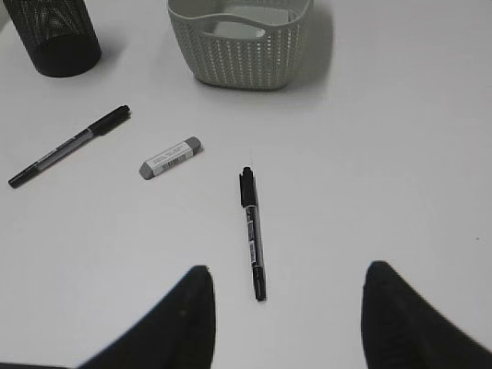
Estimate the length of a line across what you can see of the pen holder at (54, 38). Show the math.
True size ≈ 7.5 cm
Opposite edges: (23, 43), (89, 20)
Apparent size = √((89 - 23)² + (43 - 20)²) = 70 px
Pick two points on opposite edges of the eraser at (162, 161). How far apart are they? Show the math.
True size ≈ 6.8 cm
Opposite edges: (140, 174), (201, 141)
Apparent size = √((201 - 140)² + (174 - 141)²) = 69 px
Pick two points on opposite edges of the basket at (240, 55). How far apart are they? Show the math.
True size ≈ 13.6 cm
Opposite edges: (179, 45), (306, 45)
Apparent size = 306 - 179 = 127 px
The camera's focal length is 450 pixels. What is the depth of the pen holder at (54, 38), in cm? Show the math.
Distance = focal length · true size / apparent size = 450 · 7.5 / 70 = 48.2 cm
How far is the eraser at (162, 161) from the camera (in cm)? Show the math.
Distance = focal length · true size / apparent size = 450 · 6.8 / 69 = 44.3 cm
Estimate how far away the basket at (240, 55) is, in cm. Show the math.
Distance = focal length · true size / apparent size = 450 · 13.6 / 127 = 48.2 cm
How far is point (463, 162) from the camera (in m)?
0.463
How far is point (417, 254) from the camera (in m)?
0.395
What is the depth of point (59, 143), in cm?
46.5
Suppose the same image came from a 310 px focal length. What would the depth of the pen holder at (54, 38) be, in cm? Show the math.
Distance = focal length · true size / apparent size = 310 · 7.5 / 70 = 33.2 cm
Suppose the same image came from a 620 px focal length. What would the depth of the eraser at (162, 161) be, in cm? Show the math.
Distance = focal length · true size / apparent size = 620 · 6.8 / 69 = 61.1 cm
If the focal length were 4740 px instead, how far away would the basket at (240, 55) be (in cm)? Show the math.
Distance = focal length · true size / apparent size = 4740 · 13.6 / 127 = 507.6 cm
